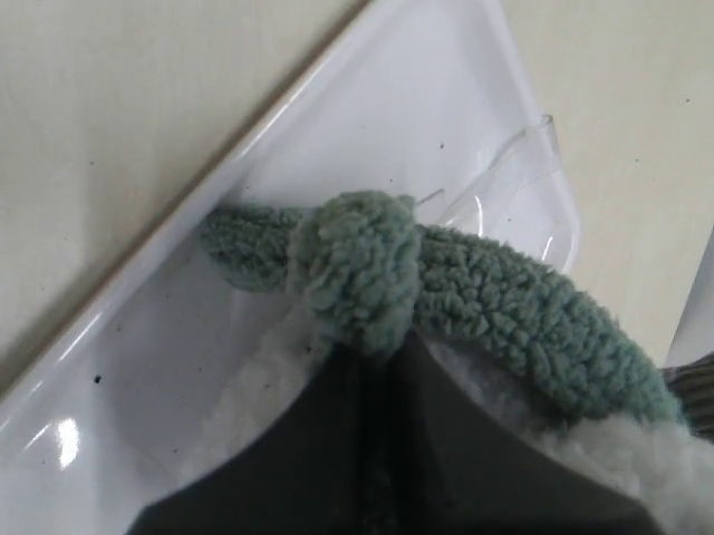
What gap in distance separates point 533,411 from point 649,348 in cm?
38.0

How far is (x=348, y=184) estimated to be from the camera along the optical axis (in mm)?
203

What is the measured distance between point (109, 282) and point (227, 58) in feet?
0.242

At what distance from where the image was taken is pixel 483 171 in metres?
0.245

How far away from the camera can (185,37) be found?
0.494 feet

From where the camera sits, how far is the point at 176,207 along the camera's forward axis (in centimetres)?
16.7

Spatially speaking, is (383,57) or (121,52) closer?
(121,52)

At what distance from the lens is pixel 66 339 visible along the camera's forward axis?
0.162 m

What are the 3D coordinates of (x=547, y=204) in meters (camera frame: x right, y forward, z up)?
(0.099, 0.284, 0.021)

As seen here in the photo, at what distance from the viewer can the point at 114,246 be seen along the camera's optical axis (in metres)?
0.160

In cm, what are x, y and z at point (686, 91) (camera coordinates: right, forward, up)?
(19.9, 33.5, 9.2)

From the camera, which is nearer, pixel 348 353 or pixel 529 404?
pixel 348 353

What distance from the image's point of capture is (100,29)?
0.138 metres

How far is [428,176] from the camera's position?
22.6 centimetres

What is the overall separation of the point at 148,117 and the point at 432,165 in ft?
0.376

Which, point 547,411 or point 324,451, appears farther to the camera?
point 547,411

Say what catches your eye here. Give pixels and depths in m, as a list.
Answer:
- green scarf [513,302]: 0.131 m

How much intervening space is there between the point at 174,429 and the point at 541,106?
20.7cm
